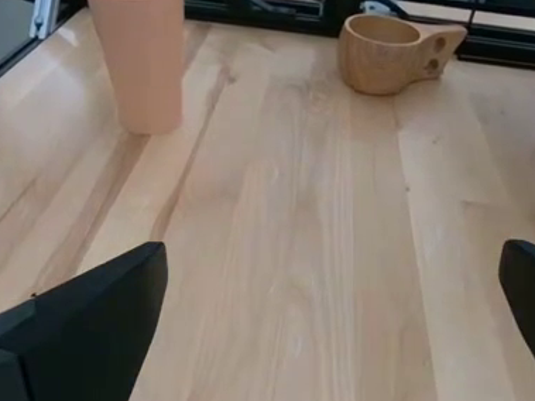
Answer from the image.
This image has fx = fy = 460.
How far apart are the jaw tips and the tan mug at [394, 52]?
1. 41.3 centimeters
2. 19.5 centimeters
1

